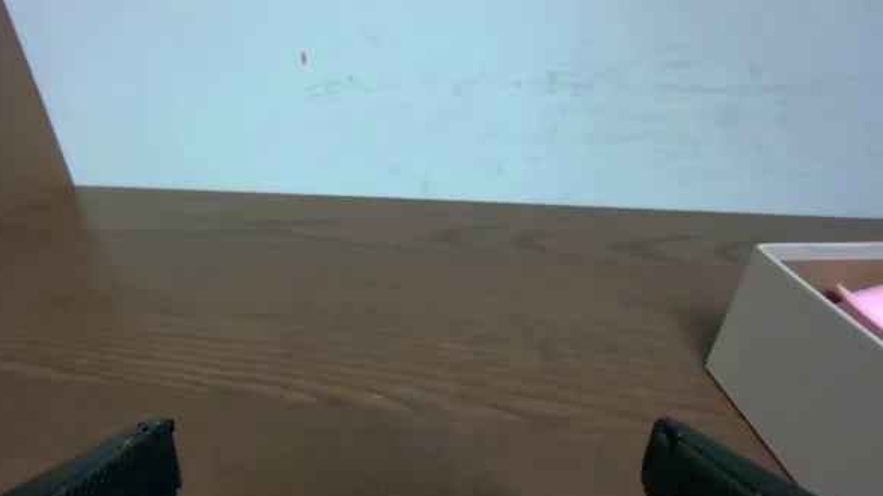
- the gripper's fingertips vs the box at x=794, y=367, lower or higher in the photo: lower
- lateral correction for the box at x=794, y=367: right
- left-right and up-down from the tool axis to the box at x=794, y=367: right: 22.1 centimeters / down: 9.6 centimeters
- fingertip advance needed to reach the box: 15.2 centimeters
